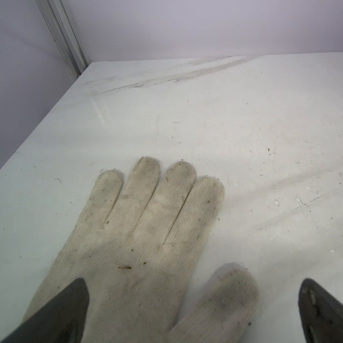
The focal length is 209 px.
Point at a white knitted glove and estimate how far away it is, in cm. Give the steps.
Pixel: (148, 241)
Edges: (73, 229), (247, 323)
Size in pixels = √((247 − 73)² + (323 − 229)²) = 198 px
True size ≈ 14.6 cm
Distance from the camera = focal length × true size / size in pixels = 209 × 14.6 / 198 = 15.4 cm
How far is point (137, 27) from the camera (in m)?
0.38
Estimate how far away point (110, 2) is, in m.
0.36
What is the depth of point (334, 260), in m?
0.15
